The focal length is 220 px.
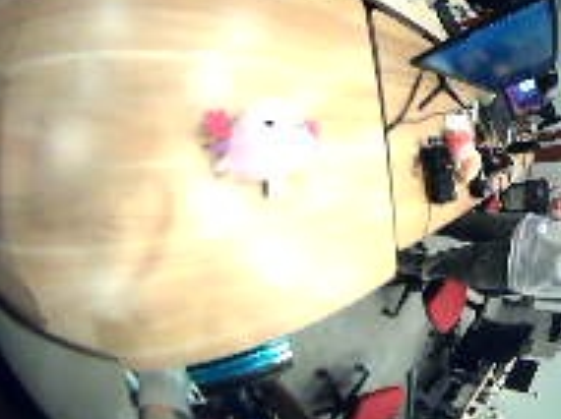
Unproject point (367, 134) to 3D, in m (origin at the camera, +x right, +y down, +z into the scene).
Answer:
(0.188, -0.160, 0.441)

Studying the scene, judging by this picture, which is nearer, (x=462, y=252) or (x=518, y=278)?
(x=518, y=278)

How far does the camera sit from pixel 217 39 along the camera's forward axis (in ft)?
0.996

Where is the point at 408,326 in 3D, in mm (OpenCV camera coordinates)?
(1020, 1102, 1704)

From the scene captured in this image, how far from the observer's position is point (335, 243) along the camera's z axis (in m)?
0.435

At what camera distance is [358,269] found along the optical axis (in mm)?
467

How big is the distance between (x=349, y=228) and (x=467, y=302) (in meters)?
1.461

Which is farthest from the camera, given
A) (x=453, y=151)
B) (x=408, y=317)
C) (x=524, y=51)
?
(x=408, y=317)

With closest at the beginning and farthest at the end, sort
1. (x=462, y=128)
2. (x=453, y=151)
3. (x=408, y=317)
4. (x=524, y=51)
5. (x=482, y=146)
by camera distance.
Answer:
(x=524, y=51) → (x=453, y=151) → (x=462, y=128) → (x=482, y=146) → (x=408, y=317)

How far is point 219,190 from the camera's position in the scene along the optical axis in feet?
1.136

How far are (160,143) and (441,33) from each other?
1155mm

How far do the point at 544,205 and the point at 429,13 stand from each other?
16.311 ft

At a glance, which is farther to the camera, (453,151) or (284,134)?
(453,151)

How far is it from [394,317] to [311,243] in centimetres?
152.6

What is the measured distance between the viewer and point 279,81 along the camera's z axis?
1.159ft

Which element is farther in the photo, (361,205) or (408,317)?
(408,317)

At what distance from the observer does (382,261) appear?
0.494 metres

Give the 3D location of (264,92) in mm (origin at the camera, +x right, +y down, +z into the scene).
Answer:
(-36, -191, 348)

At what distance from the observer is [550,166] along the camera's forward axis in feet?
9.915

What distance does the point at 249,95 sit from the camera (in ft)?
1.117

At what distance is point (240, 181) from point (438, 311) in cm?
133.5

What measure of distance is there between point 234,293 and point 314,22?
0.538 m

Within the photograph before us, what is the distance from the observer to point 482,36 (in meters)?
0.233
